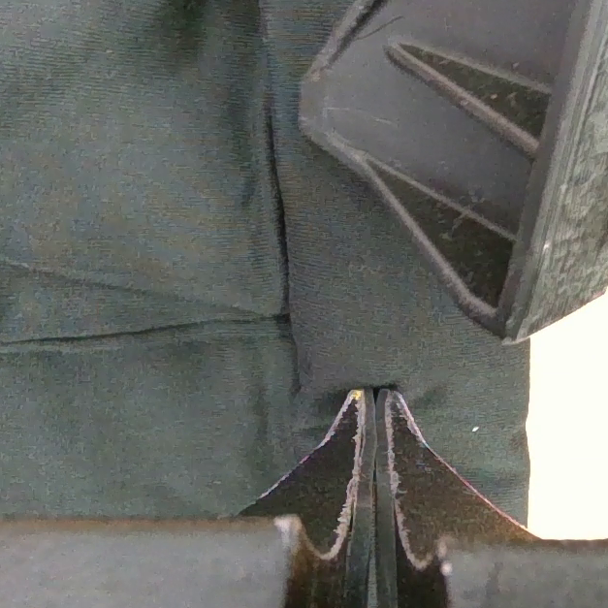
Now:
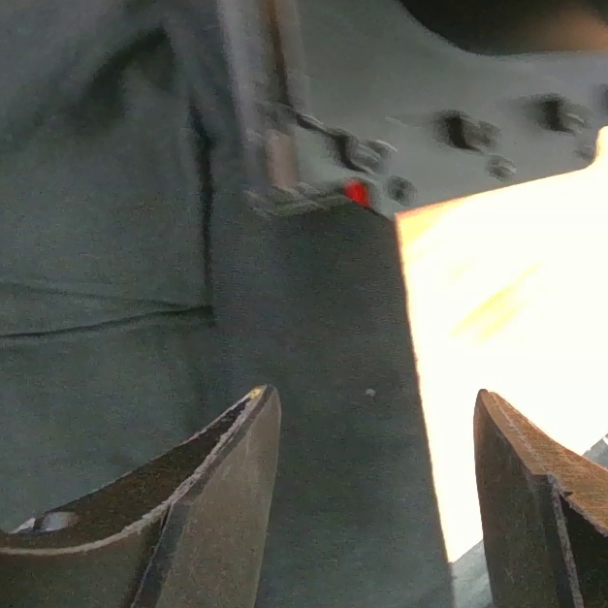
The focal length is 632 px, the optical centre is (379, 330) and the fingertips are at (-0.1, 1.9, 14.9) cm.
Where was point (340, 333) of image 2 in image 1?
[440, 357]
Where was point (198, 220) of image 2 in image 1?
[278, 204]
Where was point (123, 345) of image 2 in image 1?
[175, 356]
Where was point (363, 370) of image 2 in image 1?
[468, 402]
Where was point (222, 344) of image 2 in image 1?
[298, 360]
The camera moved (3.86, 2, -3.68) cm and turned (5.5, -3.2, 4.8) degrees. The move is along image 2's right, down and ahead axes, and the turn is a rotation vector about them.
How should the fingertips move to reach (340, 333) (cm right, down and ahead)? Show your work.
Match in image 1: (440, 357)
Lens distortion: small
With the camera's turn undone = (440, 357) rotated by (-5.5, 3.2, -4.8) degrees = (481, 412)
Parallax in x = 481 - 340 = 141 px
Pixels from centre = 481 - 379 = 102 px
Depth = (focal length * move right - pixels from centre * move ahead) / parallax = (632 * 3.86 - 102 * (-3.68)) / 141 = (2439.52 - (-375.36)) / 141 = 2814.88 / 141 = 20.0 cm
Right of the camera = (x - centre x) * depth / focal length = (340 - 379) * 20.0 / 632 = -1.2 cm
Down from the camera = (y - centre y) * depth / focal length = (333 - 330) * 20.0 / 632 = 0.1 cm
Offset = (right, down, depth) - fingertips = (-1.2, 0.1, 20.0) - (-0.1, 1.9, 14.9) = (-1.1, -1.8, 5.1) cm
Is that point where the fingertips would close? no
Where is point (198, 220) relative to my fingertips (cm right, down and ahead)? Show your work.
Match in image 1: (278, 204)
Lens distortion: small
With the camera's turn undone = (278, 204) rotated by (-5.5, 3.2, -4.8) degrees = (308, 274)
Parallax in x = 308 - 198 = 110 px
Pixels from centre = 308 - 379 = -71 px
Depth = (focal length * move right - pixels from centre * move ahead) / parallax = (632 * 3.86 - (-71) * (-3.68)) / 110 = (2439.52 - 261.28) / 110 = 2178.24 / 110 = 19.8 cm
Right of the camera = (x - centre x) * depth / focal length = (198 - 379) * 19.8 / 632 = -5.7 cm
Down from the camera = (y - centre y) * depth / focal length = (220 - 330) * 19.8 / 632 = -3.4 cm
Offset = (right, down, depth) - fingertips = (-5.7, -3.4, 19.8) - (-0.1, 1.9, 14.9) = (-5.6, -5.3, 4.9) cm
Is that point where the fingertips would close? no
